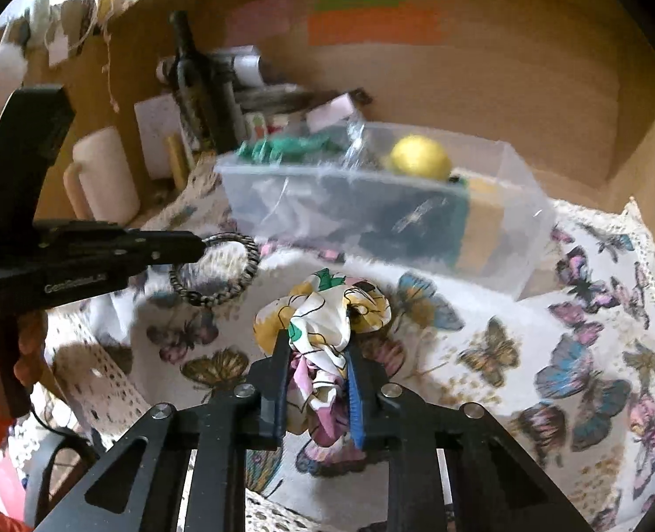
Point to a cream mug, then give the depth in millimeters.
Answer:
[106,176], 267 millimeters

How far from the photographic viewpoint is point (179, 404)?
11.3 cm

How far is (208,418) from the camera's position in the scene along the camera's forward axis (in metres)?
0.06

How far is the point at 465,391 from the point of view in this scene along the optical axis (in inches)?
4.48

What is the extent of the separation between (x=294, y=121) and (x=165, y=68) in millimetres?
243

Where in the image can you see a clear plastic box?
(519, 228)

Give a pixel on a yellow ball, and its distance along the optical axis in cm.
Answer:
(418,156), 17.1 cm

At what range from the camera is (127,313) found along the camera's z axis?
0.16 metres

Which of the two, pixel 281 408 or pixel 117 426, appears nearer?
pixel 281 408

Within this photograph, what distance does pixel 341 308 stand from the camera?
11.2 cm

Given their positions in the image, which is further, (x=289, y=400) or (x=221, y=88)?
(x=221, y=88)

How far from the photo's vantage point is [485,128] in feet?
0.99

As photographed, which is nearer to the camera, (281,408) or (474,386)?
(281,408)

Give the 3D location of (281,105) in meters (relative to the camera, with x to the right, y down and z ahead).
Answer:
(-0.058, -0.211, 0.307)

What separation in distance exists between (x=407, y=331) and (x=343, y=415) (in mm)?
71

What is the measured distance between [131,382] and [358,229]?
17.5 centimetres

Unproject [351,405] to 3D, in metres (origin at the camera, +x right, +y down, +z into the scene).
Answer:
(0.008, 0.044, 0.078)

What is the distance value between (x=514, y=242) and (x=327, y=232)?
129 mm

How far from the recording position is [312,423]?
0.281ft

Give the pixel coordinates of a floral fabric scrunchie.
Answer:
[322,312]

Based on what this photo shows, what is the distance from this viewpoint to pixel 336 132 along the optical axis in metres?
0.28
